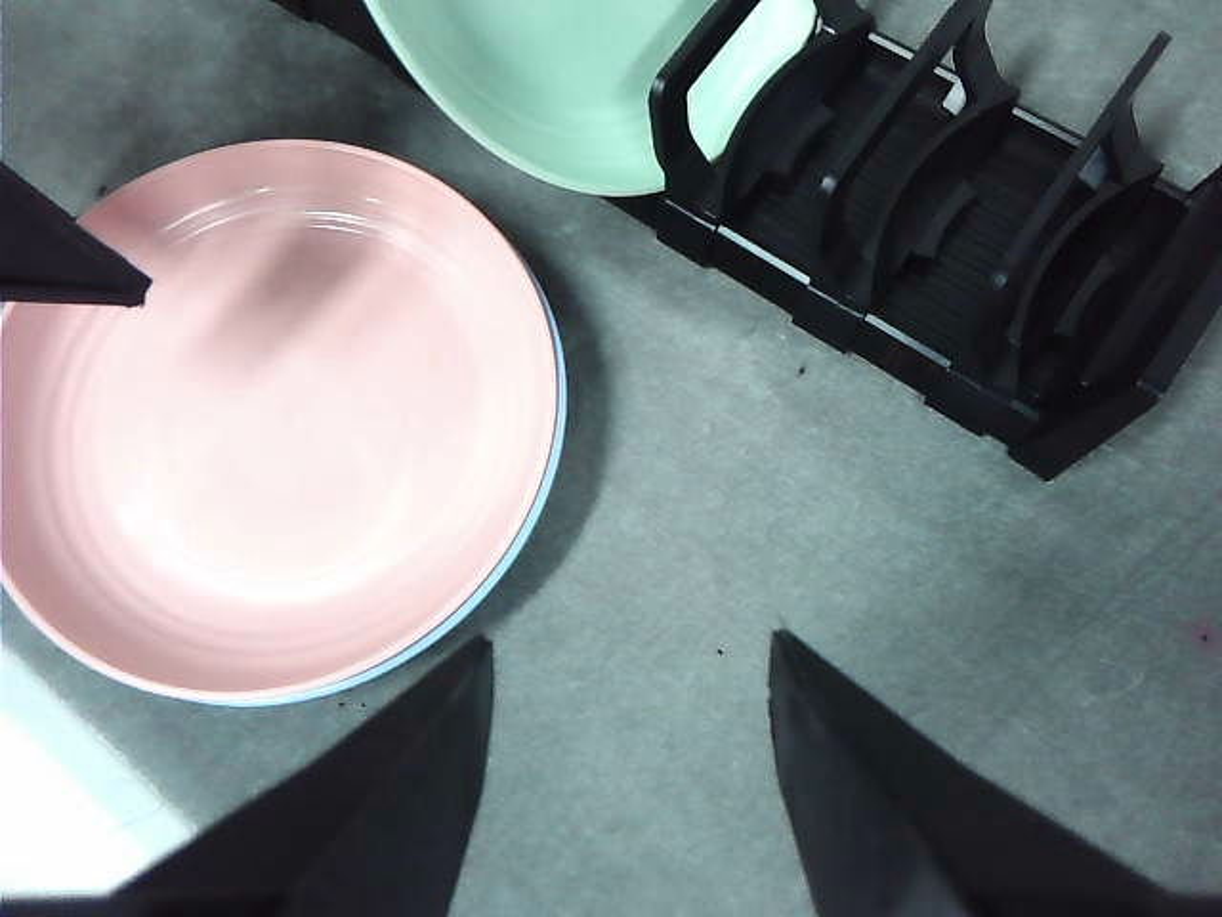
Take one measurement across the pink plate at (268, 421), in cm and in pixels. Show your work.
True size ≈ 19.9 cm
Edge pixels: (283, 140), (283, 702)
Size in pixels = 702 - 140 = 562 px
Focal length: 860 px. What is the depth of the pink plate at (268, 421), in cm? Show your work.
Distance from the camera = focal length * true size / size in pixels = 860 * 19.9 / 562 = 30.5 cm
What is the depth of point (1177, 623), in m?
0.286
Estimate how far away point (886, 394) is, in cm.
31.6
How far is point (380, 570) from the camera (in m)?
0.303
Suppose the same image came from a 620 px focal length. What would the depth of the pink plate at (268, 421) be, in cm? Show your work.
Distance from the camera = focal length * true size / size in pixels = 620 * 19.9 / 562 = 22.0 cm
